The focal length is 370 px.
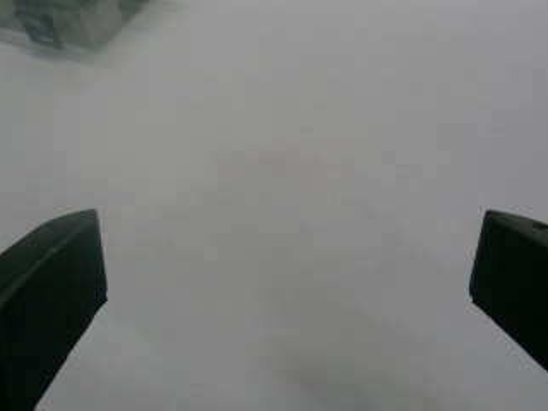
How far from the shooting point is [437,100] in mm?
232

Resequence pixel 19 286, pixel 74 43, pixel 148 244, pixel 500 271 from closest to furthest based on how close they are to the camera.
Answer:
pixel 19 286 → pixel 500 271 → pixel 148 244 → pixel 74 43

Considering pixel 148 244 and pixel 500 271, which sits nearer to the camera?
pixel 500 271

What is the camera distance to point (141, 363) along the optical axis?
5.97 inches

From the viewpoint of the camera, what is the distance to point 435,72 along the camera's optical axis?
24.6 centimetres

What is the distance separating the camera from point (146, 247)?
18.0cm

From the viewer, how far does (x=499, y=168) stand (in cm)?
20.5

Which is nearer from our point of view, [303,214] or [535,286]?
[535,286]

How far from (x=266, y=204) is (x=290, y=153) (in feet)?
0.120

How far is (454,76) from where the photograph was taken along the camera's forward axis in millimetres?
243

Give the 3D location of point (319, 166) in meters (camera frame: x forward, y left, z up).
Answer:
(0.206, -0.024, 0.021)

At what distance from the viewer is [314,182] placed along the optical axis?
7.89 inches

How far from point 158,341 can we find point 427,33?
26.3cm

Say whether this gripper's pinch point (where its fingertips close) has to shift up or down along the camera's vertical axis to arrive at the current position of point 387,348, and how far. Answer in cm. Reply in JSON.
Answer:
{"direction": "down", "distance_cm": 5.3}

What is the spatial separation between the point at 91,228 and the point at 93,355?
10.1cm

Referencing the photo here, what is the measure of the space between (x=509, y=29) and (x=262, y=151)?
0.662ft

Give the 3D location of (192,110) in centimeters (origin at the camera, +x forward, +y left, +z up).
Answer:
(23.0, 5.1, 6.0)

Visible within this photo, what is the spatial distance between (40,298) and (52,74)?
24.6 centimetres

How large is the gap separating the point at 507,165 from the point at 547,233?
0.147 metres

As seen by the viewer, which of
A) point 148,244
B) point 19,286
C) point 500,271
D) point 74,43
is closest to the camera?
point 19,286

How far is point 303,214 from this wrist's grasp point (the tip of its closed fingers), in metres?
0.078

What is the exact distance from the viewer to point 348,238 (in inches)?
7.18

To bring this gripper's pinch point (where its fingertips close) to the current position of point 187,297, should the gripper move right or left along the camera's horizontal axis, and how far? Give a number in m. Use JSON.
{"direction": "left", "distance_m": 0.041}

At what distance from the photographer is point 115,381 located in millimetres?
148

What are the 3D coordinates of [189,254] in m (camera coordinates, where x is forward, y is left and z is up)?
(0.178, 0.041, -0.024)

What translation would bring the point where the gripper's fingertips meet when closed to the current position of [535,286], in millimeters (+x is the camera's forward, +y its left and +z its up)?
(-36, -50, -10)

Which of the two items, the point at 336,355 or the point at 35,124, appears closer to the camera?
the point at 336,355
